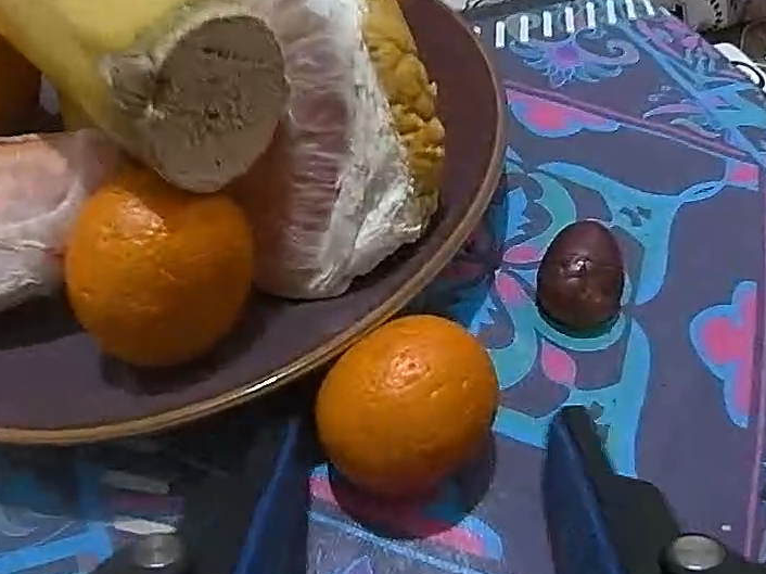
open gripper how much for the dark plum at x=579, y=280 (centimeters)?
2.1 cm
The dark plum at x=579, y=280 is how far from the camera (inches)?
5.9 in
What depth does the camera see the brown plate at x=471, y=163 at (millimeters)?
152 mm
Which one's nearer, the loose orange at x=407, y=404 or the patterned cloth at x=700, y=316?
The loose orange
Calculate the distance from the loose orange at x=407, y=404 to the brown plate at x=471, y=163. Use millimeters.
66 mm
